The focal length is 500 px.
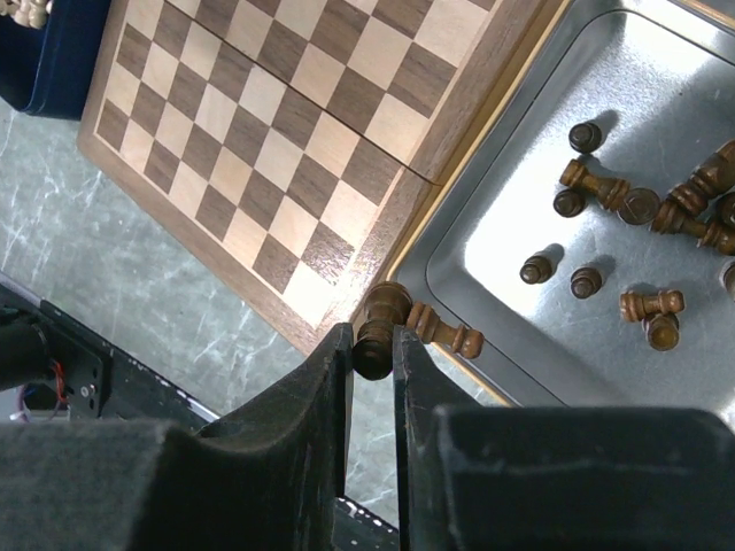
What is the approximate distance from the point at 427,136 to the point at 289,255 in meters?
0.12

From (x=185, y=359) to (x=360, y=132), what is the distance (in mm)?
260

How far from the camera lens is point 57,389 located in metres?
0.52

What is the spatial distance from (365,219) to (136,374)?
300mm

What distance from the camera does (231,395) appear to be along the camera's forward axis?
1.353 ft

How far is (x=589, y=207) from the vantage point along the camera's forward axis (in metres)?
0.25

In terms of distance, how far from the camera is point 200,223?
0.36m

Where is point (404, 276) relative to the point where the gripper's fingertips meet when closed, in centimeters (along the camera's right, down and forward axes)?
(2.0, -1.8, 15.2)

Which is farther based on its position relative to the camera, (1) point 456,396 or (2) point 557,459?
(1) point 456,396

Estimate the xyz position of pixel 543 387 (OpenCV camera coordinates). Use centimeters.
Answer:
(10.3, 6.5, 28.4)

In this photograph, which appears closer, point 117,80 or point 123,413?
point 117,80

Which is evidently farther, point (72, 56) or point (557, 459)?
point (72, 56)

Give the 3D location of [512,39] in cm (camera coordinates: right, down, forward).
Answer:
(7.2, -11.6, 24.0)

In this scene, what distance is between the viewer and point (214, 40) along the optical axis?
1.089ft

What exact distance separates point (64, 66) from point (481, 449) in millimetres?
452

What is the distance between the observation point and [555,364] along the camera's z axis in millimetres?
275

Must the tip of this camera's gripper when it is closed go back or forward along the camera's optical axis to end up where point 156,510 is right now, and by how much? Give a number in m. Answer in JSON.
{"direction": "back", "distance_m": 0.116}

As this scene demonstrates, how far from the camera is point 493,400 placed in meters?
0.30

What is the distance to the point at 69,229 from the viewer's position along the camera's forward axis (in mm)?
487

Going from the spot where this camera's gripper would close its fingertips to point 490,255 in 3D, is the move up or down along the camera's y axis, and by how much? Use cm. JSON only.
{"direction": "up", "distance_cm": 3.0}

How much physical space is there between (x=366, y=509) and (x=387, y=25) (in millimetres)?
320

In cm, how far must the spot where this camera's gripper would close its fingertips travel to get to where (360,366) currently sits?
1.1

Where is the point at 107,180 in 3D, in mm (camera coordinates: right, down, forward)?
(-227, -83, 447)

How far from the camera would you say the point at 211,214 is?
0.36 meters

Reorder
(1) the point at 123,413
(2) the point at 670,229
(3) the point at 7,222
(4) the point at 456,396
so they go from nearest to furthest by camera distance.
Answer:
(4) the point at 456,396 → (2) the point at 670,229 → (1) the point at 123,413 → (3) the point at 7,222

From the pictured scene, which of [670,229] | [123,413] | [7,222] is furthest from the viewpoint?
[7,222]

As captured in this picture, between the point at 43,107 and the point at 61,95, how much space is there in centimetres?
1.6
